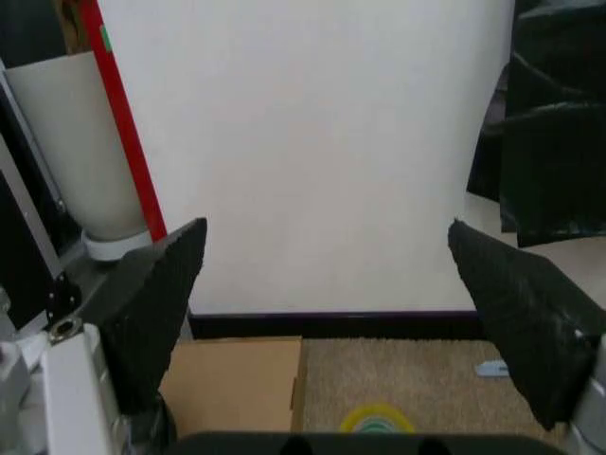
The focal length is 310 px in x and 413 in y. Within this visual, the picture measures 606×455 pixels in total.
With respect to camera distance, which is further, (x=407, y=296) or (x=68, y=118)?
(x=68, y=118)

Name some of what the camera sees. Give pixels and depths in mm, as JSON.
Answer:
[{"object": "flat cardboard box", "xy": [232, 384], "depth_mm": 539}, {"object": "yellow tape roll", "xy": [376, 419], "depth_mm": 475}]

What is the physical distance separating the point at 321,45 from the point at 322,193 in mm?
181

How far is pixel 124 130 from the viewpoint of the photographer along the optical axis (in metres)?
0.727

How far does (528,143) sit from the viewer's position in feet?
1.300

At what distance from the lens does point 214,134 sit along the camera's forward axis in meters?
0.534

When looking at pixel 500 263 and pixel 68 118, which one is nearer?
pixel 500 263

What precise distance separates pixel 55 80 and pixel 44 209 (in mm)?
467

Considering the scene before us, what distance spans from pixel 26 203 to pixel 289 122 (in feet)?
2.378

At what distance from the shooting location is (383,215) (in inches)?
21.08

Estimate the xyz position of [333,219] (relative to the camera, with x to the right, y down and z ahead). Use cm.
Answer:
(5.6, -1.7, 55.5)

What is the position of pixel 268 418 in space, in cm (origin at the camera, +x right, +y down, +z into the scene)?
(-5.5, 22.3, 48.6)

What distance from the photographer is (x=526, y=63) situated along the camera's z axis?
377 mm

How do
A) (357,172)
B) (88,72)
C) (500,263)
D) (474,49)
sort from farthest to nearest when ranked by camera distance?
(88,72) > (357,172) > (474,49) > (500,263)

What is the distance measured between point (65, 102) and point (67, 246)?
0.559 metres

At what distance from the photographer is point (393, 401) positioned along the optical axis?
53.3cm

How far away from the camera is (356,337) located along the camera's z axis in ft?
2.083

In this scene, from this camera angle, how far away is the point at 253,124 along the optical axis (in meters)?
0.516
